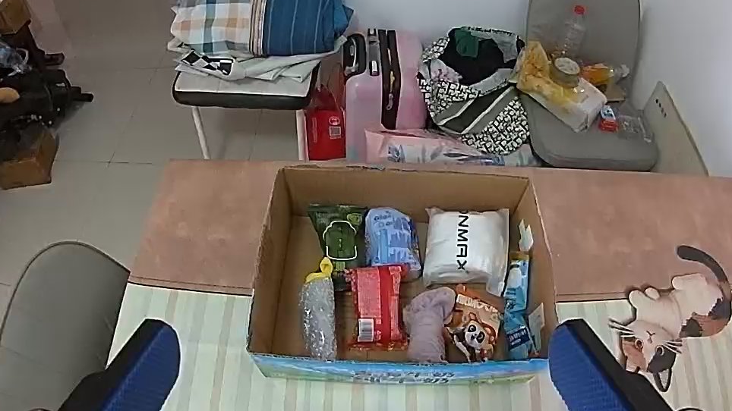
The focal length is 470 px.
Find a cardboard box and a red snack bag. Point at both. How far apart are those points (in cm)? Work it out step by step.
Cardboard box: pixel (26, 163), depth: about 152.6 cm
Red snack bag: pixel (377, 287), depth: about 55.3 cm
Offset in the image plane: about 138.2 cm
Depth offset = 152.6 - 55.3 = 97.3 cm
Straight-line distance = sqrt(offset in the image plane^2 + depth offset^2) = sqrt(138.2^2 + 97.3^2) = 169.0 cm
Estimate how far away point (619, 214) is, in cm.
68.4
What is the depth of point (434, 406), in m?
0.514
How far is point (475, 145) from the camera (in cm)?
125.8
